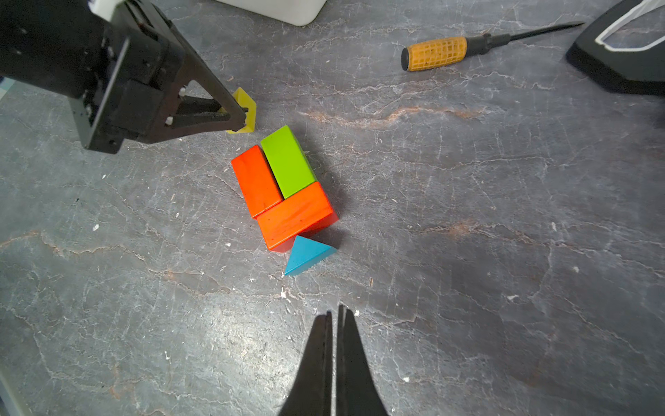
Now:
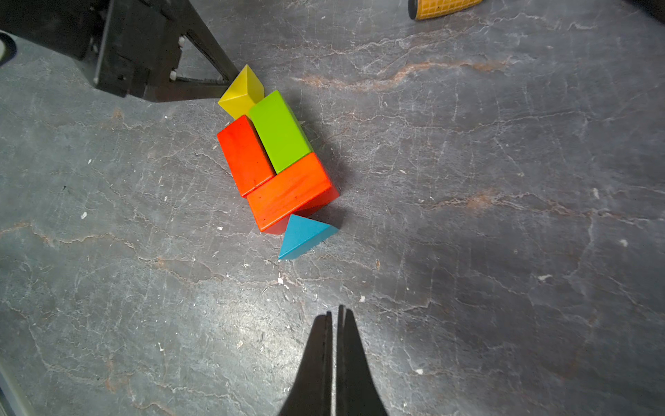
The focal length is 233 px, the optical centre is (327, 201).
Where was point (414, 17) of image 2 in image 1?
[406, 68]
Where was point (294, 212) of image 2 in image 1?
[299, 234]
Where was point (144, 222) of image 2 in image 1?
[155, 236]
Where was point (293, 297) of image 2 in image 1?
[294, 310]
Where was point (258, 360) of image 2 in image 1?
[260, 368]
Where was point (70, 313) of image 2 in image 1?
[77, 322]
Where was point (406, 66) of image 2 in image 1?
[399, 109]
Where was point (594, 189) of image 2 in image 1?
[553, 223]
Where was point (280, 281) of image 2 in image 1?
[282, 295]
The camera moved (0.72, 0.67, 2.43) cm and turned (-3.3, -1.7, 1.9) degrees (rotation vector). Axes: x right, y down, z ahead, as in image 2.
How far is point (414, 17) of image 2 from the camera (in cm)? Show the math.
In image 1: (406, 68)
Lens distortion: small, but non-square pixels can throw off triangulation
Depth: about 19.4 cm
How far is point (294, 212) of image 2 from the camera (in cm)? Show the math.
In image 1: (299, 234)
Lens distortion: small
Without the rotation = (299, 234) rotated by (3.3, 1.7, -1.9) degrees = (307, 221)
Disparity in x = 307 - 294 = 13 px
Pixels from centre = 307 - 327 = -20 px
Depth = (focal length * move right - pixels from centre * move ahead) / disparity = (233 * 0.72 - (-20) * 2.43) / 13 = (167.76 - (-48.6)) / 13 = 216.36 / 13 = 16.6 cm
